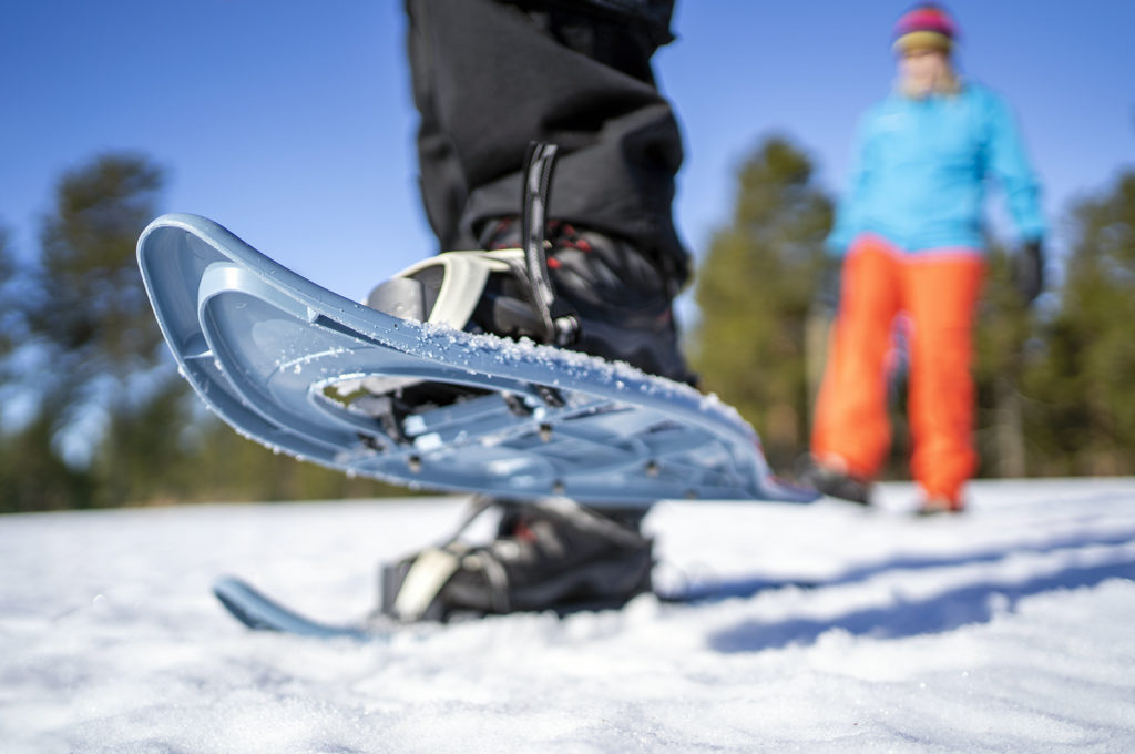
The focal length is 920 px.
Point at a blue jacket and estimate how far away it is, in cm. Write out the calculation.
Location: (937, 173)
Endpoints: (839, 204), (1023, 148)
Apparent span = sqrt((1023 - 839)^2 + (204 - 148)^2) = 192 px
Actual span ≈ 68.9 cm
Depth = focal length * actual span / apparent span = 920 * 68.9 / 192 = 330.1 cm
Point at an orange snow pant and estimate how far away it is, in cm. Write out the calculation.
Location: (930, 363)
Endpoints: (909, 253), (923, 491)
Apparent span = sqrt((923 - 909)^2 + (491 - 253)^2) = 238 px
Actual span ≈ 82.2 cm
Depth = focal length * actual span / apparent span = 920 * 82.2 / 238 = 317.7 cm
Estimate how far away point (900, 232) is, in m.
3.24
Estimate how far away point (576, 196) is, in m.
1.59
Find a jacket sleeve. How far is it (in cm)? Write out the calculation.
Location: (1013, 172)
Endpoints: (991, 95), (1035, 240)
Apparent span = sqrt((1035 - 991)^2 + (240 - 95)^2) = 152 px
Actual span ≈ 52.5 cm
Depth = focal length * actual span / apparent span = 920 * 52.5 / 152 = 317.8 cm
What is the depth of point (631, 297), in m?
1.62
